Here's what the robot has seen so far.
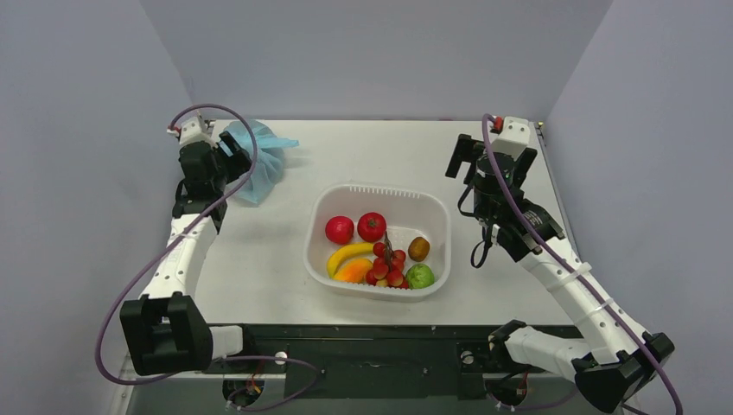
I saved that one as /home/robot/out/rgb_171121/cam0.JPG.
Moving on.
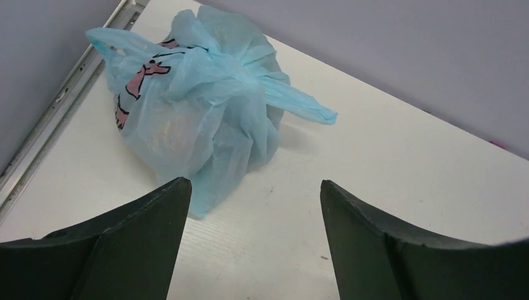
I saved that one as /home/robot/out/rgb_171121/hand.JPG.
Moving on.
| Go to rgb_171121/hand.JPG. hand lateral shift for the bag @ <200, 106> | 2 inches left |
